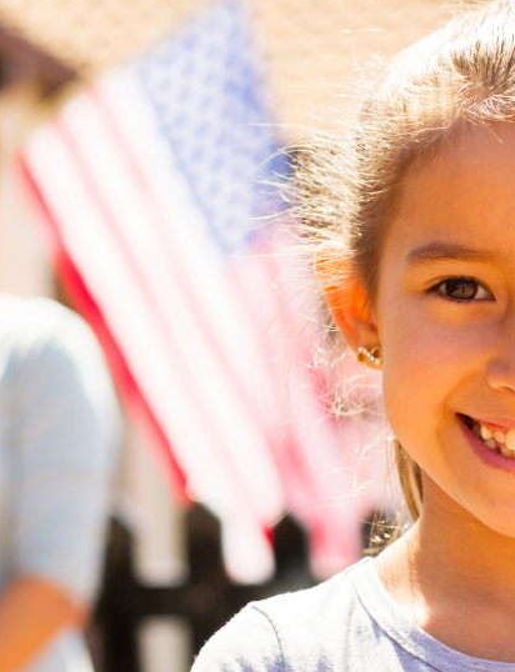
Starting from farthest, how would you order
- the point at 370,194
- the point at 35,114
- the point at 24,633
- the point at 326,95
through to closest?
the point at 35,114 → the point at 24,633 → the point at 326,95 → the point at 370,194

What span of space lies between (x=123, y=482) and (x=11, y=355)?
5.47 meters

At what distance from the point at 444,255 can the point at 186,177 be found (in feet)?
9.25

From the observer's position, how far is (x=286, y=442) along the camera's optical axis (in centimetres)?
389

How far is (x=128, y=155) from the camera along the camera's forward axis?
409 centimetres

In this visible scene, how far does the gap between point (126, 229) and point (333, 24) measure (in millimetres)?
6328

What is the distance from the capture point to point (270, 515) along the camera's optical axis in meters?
3.67

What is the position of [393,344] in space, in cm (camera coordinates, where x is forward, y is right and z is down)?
(128, 11, 1)

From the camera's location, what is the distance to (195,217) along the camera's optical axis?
13.4 feet

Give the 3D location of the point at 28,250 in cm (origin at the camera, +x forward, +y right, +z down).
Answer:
(792, -115, -43)

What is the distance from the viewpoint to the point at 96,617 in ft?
11.7

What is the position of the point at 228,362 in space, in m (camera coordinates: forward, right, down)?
(3.98, -0.07, 0.07)

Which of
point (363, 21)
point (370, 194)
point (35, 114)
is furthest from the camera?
point (363, 21)

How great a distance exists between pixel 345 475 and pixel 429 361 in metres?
2.42

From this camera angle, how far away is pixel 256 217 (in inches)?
150

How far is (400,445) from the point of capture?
145 cm

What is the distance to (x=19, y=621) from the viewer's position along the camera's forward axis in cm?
266

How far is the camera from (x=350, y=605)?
1287mm

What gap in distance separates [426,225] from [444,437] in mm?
168

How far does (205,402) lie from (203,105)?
752mm

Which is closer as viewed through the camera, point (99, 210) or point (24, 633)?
point (24, 633)

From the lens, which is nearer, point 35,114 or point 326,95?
point 326,95

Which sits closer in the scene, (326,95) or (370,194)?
(370,194)
